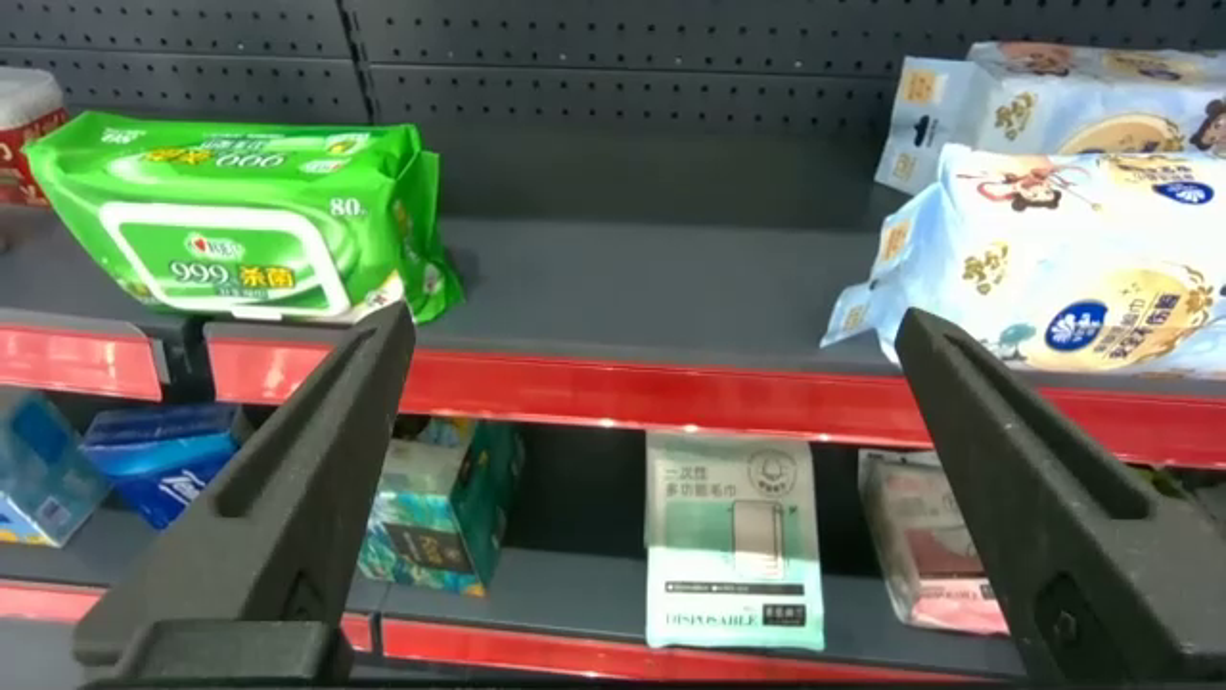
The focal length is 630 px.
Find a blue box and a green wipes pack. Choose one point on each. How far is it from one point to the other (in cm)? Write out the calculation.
Blue box: at (52, 487), depth ≈ 67.8 cm
Green wipes pack: at (253, 221), depth ≈ 31.6 cm
Difference across the image ≈ 46.9 cm
Depth difference = 67.8 − 31.6 = 36.2 cm
Total distance = √(difference across the image² + depth difference²) = √(46.9² + 36.2²) = 59.2 cm
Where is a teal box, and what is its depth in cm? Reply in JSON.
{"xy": [435, 526], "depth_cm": 56.5}
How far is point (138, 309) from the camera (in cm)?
38.6
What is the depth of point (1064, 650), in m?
0.083
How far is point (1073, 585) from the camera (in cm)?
8.0
